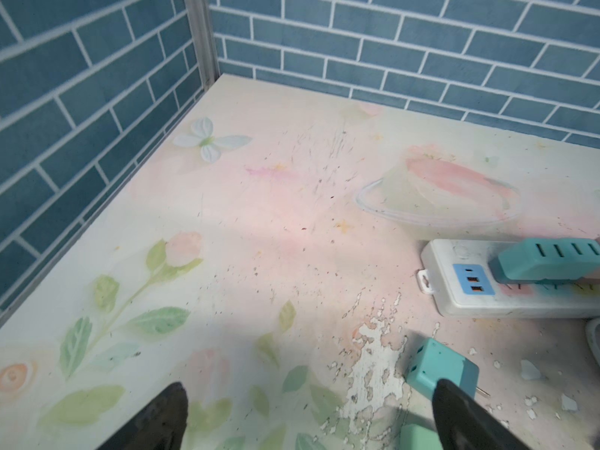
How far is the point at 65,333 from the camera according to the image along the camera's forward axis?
0.232 metres

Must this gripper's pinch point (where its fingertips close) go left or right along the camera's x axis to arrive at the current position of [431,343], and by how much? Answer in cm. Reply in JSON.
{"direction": "right", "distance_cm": 11.7}

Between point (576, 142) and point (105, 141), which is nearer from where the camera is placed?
point (105, 141)

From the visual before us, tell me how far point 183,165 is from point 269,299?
242 mm

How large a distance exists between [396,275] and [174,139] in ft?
1.269

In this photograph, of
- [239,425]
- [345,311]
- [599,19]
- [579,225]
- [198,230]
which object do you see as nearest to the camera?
[239,425]

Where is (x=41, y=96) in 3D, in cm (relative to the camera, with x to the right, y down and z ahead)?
(-28.0, -12.9, 29.5)

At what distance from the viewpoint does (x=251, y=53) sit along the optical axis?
22.84 inches

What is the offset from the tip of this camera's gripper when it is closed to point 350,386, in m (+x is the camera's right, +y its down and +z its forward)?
(0.044, 0.078, 0.126)

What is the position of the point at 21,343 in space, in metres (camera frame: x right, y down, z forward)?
(-0.248, 0.098, 0.225)

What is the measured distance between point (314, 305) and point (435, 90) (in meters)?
0.519

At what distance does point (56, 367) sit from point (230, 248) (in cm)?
17.6

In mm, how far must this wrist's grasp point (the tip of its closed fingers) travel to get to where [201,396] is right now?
163

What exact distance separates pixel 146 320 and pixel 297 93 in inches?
18.91

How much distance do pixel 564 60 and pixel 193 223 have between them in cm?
68.4

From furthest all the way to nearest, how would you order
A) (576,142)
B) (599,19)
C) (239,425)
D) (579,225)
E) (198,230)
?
(576,142) > (599,19) > (579,225) > (198,230) > (239,425)

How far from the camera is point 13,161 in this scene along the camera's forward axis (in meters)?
0.277

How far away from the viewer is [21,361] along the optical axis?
0.215m

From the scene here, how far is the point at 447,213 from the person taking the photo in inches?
14.20

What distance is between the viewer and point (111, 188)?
40.4 centimetres

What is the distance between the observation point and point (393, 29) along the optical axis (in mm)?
493

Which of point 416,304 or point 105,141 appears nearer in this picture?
point 416,304

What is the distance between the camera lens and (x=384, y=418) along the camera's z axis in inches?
7.92

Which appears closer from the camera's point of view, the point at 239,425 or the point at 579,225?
the point at 239,425

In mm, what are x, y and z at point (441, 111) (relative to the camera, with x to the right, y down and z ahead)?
(314, -232, 569)

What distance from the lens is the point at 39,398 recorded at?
0.200 m

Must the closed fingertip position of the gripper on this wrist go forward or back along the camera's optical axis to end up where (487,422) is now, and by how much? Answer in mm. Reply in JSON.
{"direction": "back", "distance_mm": 26}
